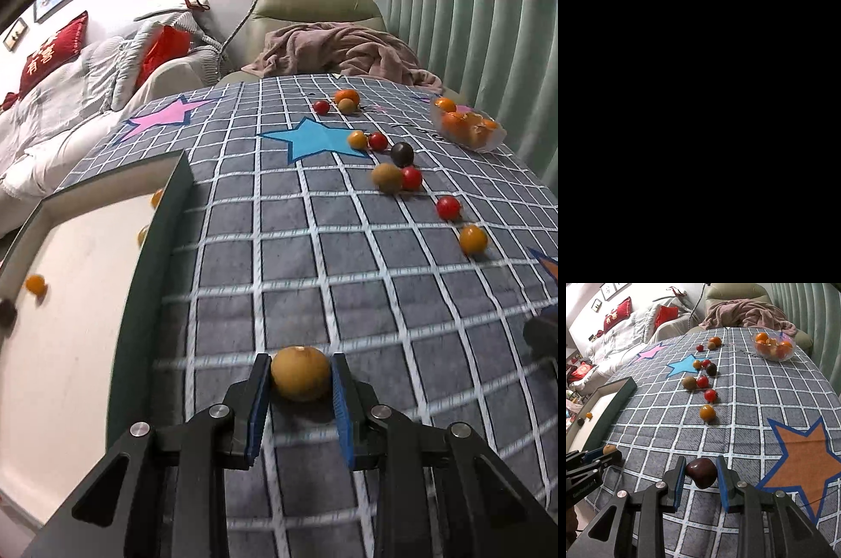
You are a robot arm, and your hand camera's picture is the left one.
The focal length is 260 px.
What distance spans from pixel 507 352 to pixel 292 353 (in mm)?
137

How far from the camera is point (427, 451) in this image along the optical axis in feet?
0.185

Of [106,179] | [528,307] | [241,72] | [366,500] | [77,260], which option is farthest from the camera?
[241,72]

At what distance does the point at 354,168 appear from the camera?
0.753ft

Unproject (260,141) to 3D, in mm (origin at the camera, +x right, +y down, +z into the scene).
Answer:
(-24, -156, 274)

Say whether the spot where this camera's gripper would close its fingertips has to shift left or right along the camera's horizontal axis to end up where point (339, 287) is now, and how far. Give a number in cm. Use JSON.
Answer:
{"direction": "right", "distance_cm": 2.5}

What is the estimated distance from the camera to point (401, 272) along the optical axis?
0.512 feet

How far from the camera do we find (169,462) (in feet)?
0.208

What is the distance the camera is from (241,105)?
1.230 feet

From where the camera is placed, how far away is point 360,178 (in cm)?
21.9

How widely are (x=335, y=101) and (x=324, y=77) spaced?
0.238m

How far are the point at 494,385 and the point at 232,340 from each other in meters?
0.154

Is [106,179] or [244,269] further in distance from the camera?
[106,179]

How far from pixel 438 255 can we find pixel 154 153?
1.115 ft

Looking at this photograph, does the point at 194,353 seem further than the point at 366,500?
Yes

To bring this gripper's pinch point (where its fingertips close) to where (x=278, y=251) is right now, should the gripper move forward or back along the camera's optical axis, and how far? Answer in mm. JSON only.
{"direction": "forward", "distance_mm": 44}

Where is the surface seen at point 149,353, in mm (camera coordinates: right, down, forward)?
(-73, 40, 131)

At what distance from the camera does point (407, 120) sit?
1.049 feet

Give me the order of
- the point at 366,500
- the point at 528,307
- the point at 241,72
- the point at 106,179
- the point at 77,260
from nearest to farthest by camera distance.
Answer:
the point at 366,500
the point at 528,307
the point at 77,260
the point at 106,179
the point at 241,72

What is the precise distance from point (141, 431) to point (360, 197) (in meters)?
0.210

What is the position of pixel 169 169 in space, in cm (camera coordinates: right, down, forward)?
(-10.4, -10.2, 21.9)

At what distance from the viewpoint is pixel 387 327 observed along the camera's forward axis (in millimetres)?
135

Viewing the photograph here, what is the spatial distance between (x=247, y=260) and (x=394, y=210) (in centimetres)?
12.1

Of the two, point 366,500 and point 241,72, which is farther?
point 241,72

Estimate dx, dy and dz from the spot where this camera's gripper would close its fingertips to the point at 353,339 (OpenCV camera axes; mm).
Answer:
(29, -10, 5)

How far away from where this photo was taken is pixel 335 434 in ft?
0.347

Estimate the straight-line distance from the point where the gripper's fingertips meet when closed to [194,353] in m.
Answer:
0.057
